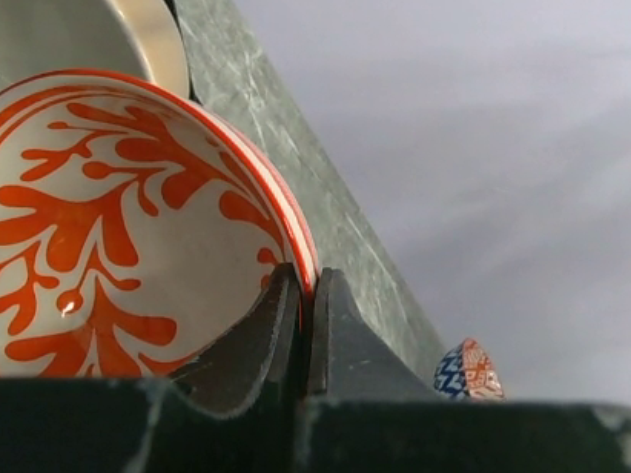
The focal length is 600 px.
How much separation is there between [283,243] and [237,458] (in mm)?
96

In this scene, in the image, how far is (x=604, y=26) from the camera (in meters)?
0.517

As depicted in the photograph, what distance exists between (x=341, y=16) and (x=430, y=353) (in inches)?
14.12

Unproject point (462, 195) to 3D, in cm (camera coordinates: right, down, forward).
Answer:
(15.5, -4.3, 62.3)

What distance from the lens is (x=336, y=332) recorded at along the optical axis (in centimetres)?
10.1

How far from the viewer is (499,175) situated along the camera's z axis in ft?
1.983

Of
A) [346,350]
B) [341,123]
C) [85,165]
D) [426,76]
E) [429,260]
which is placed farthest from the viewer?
[429,260]

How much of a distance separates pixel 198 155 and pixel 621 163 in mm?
534

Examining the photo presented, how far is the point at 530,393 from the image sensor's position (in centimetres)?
74.2

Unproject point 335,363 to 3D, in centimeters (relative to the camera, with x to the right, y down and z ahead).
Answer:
(0.3, 1.8, 8.7)

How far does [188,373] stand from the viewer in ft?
0.276

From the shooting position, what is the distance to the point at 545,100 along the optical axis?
1.832ft

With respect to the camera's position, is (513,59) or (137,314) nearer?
(137,314)

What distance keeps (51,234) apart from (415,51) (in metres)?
0.459

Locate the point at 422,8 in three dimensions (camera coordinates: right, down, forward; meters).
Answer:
(0.100, -0.211, 0.542)

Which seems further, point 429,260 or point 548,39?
point 429,260

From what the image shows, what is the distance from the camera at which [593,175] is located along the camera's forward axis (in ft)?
1.918

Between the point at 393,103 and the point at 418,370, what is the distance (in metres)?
0.265

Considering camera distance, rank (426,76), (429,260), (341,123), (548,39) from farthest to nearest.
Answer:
(429,260) > (341,123) > (426,76) > (548,39)

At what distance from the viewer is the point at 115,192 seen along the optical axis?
0.173 meters

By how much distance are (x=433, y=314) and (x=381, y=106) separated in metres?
0.257

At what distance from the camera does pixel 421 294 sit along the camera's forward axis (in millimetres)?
693

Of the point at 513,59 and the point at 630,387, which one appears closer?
the point at 513,59
